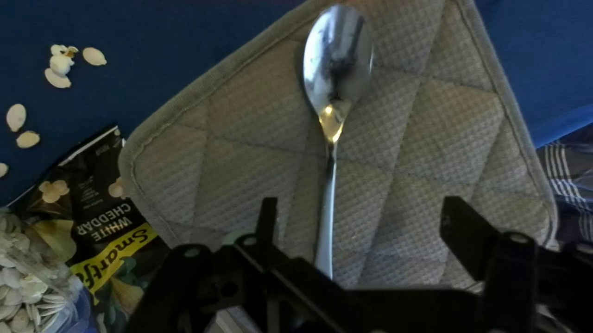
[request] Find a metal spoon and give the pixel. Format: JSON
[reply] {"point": [331, 126]}
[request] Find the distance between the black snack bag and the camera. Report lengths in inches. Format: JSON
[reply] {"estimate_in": 11.0}
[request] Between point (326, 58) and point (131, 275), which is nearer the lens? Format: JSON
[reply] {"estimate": "point (326, 58)"}
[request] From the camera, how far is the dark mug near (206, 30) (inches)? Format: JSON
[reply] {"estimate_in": null}
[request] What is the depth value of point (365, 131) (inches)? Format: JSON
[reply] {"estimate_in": 7.4}
